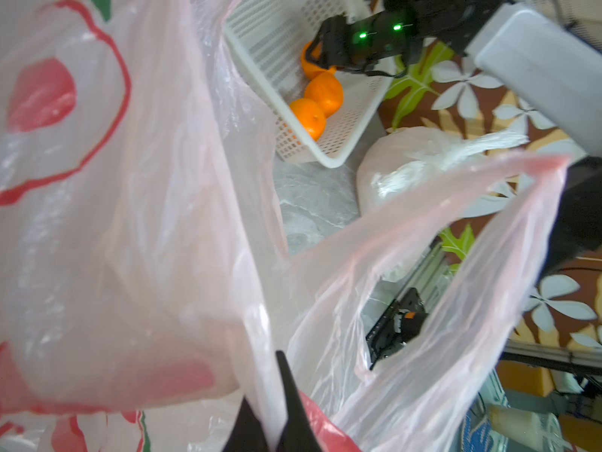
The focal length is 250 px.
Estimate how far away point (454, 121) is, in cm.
59.5
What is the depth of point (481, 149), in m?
0.479
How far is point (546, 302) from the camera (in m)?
0.587
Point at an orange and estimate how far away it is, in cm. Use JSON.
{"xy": [307, 110], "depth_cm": 41.8}
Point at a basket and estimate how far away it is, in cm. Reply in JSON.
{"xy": [269, 27], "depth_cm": 47.2}
